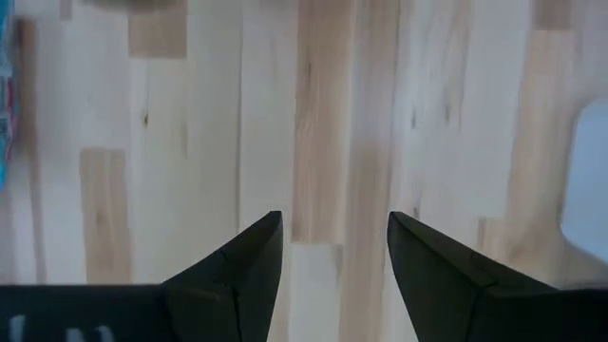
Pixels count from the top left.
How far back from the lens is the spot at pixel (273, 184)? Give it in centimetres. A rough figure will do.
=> Somewhere near 25 centimetres.
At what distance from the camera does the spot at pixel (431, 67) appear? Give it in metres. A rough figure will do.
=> 0.24 metres or so.
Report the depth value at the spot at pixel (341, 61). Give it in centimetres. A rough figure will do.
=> About 24 centimetres from the camera.
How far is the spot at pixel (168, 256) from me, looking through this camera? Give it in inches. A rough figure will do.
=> About 10 inches.
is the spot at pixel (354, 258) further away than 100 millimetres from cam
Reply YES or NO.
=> YES.
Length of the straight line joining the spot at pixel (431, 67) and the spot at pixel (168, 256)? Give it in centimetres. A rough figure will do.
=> 26 centimetres or so.
